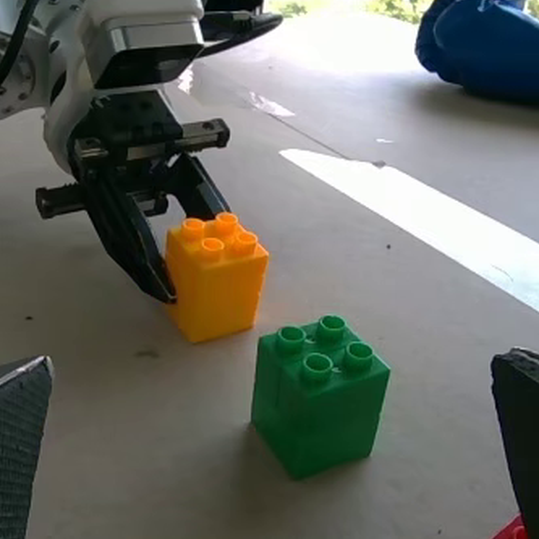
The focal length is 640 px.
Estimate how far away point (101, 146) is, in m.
0.278
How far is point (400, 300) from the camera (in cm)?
29.1
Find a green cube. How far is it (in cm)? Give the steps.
Pixel: (321, 382)
Opposite edges: (298, 328), (343, 461)
Size in pixels = sqrt((343 - 298)^2 + (461 - 328)^2) = 140 px
Actual size ≈ 4.6 cm
Distance = focal length * actual size / size in pixels = 640 * 4.6 / 140 = 21.0 cm
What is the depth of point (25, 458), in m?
0.090
